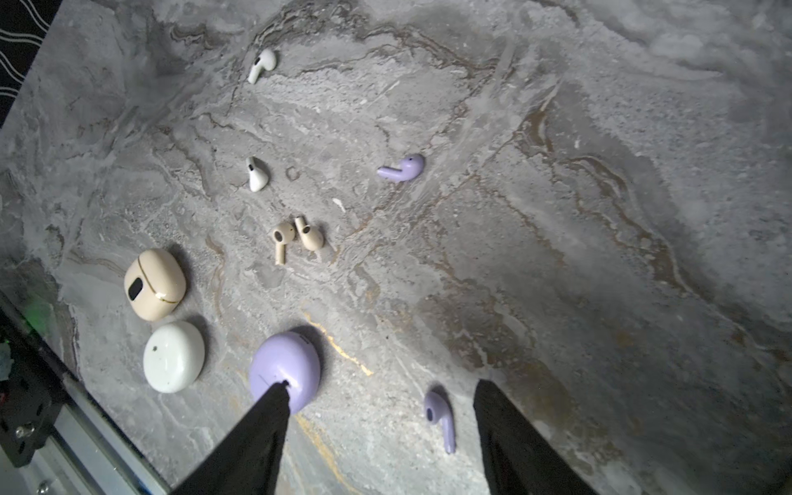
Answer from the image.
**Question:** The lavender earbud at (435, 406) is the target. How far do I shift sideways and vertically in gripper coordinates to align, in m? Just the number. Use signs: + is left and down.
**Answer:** [-0.032, 0.063]

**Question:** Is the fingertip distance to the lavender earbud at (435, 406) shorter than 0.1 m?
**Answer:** Yes

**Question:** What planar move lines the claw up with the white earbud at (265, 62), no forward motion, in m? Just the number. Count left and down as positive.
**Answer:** [0.098, -0.109]

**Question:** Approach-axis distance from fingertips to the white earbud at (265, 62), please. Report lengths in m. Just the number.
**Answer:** 0.221

